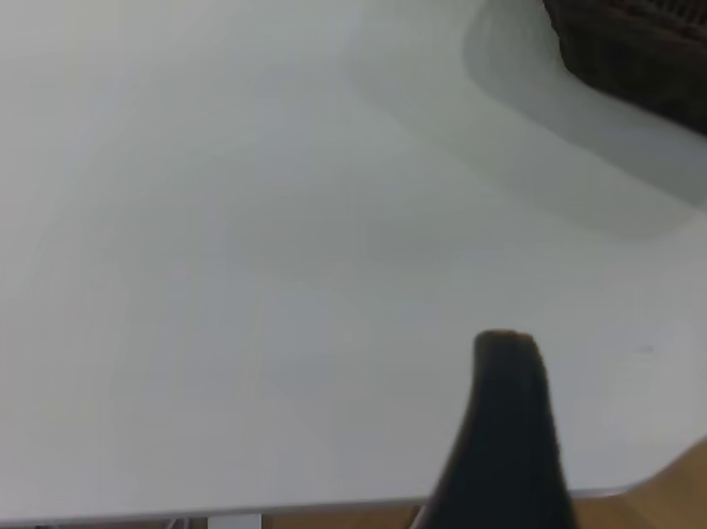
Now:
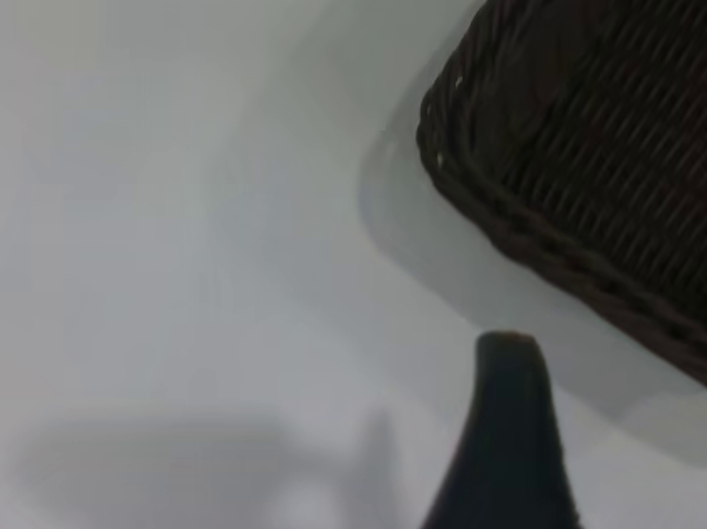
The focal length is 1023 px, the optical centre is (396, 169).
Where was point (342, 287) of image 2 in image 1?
[458, 123]
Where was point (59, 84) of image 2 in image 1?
[225, 1]
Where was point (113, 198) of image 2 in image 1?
[272, 74]
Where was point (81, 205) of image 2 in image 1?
[249, 81]
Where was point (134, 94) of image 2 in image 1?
[282, 2]
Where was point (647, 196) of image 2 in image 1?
[703, 27]
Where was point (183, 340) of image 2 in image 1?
[336, 169]
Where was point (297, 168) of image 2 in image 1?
[413, 42]
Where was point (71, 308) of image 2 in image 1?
[248, 153]
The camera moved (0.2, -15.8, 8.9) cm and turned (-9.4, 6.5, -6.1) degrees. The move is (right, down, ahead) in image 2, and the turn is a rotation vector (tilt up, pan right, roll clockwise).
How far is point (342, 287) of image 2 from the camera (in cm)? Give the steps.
In image 1: (458, 123)
Lens distortion: small
Without the rotation = (458, 123) rotated by (9.4, -6.5, 6.1) degrees = (356, -47)
Disparity in y = -47 - 287 = -334 px
Pixels from centre = -47 - 169 = -216 px
Depth = (focal length * move down - pixels from centre * move ahead) / disparity = (1023 * (-15.8) - (-216) * 8.9) / (-334) = (-16163.4 - (-1922.4)) / (-334) = -14241 / (-334) = 42.6 cm
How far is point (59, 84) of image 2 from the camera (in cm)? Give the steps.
In image 1: (225, 1)
Lens distortion: small
Without the rotation = (225, 1) rotated by (9.4, -6.5, 6.1) degrees = (122, -210)
Disparity in y = -210 - 84 = -294 px
Pixels from centre = -210 - 169 = -379 px
Depth = (focal length * move down - pixels from centre * move ahead) / disparity = (1023 * (-15.8) - (-379) * 8.9) / (-294) = (-16163.4 - (-3373.1)) / (-294) = -12790.3 / (-294) = 43.5 cm
